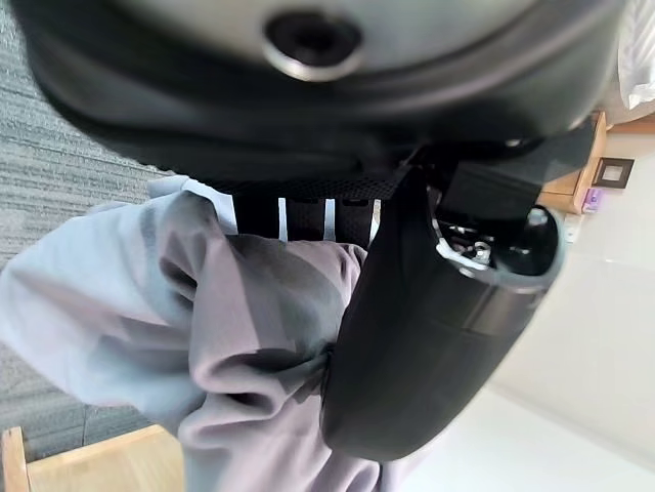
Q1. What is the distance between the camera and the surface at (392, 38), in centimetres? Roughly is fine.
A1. 5 centimetres or so.

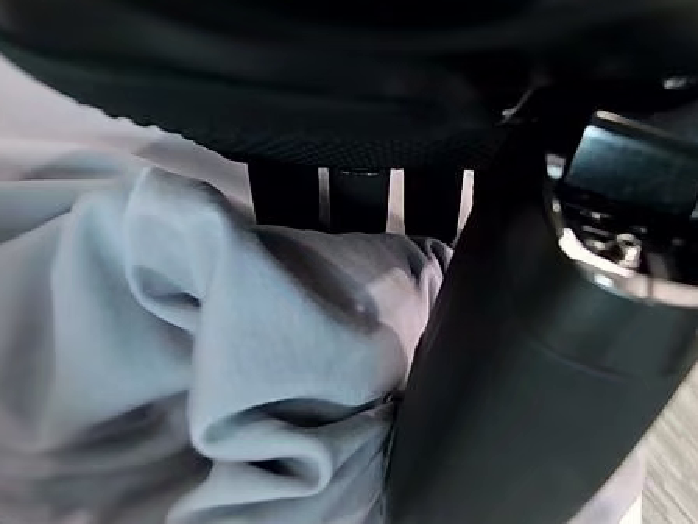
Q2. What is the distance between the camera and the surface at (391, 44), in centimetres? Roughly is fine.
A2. 5 centimetres or so.

